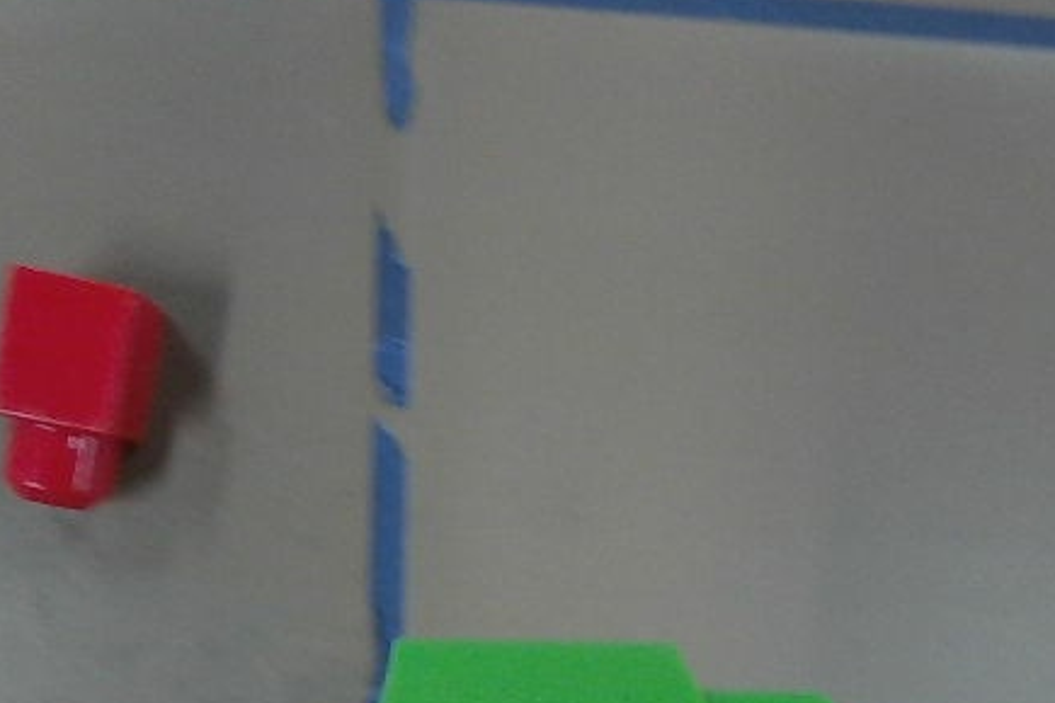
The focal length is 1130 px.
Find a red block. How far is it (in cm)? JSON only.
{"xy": [76, 362], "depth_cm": 27.6}
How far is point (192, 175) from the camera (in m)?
0.31
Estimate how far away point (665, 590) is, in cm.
31.9
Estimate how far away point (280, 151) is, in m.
0.31
